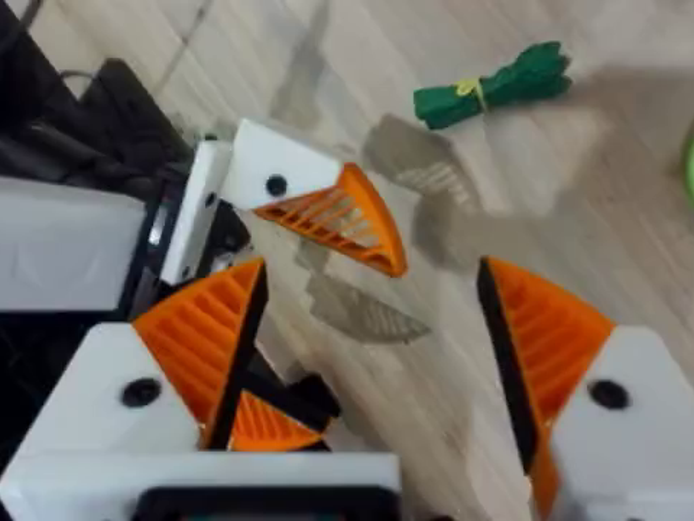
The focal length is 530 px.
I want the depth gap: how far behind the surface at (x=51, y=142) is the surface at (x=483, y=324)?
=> It's 12.0 centimeters farther away.
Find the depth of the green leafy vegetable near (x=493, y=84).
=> Roughly 33.3 centimeters.
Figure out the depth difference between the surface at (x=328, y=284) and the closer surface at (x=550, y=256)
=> Estimated 7.9 centimeters.
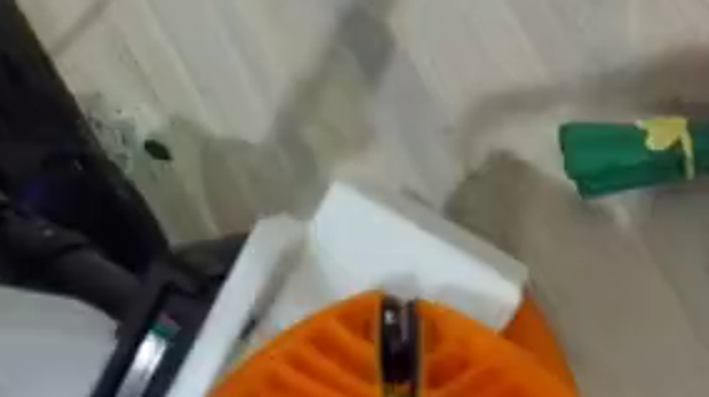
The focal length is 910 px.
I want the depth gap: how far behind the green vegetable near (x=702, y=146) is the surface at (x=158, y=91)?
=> It's 9.6 centimeters farther away.
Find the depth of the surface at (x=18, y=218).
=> Roughly 25.1 centimeters.
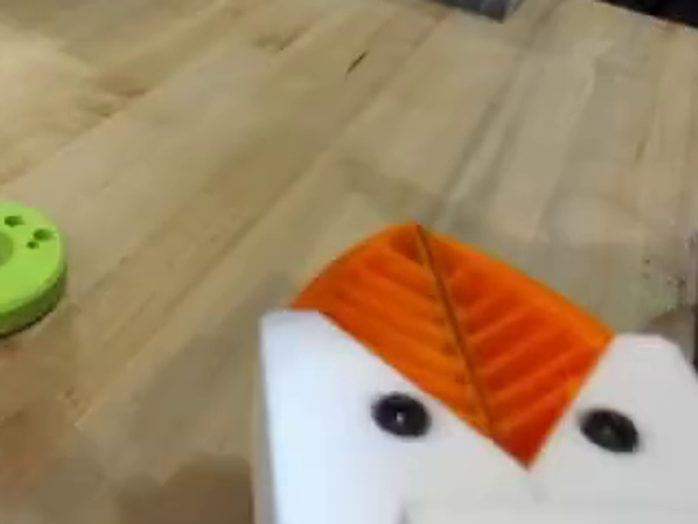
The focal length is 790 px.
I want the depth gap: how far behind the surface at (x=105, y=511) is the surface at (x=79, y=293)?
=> It's 8.5 centimeters farther away.
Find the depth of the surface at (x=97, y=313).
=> Roughly 38.2 centimeters.
